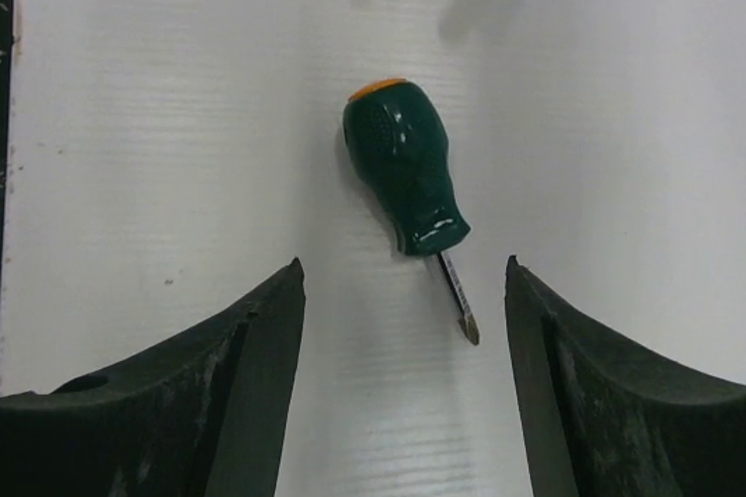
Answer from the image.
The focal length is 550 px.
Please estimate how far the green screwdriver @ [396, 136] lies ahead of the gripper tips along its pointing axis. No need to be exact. approximately 2 inches
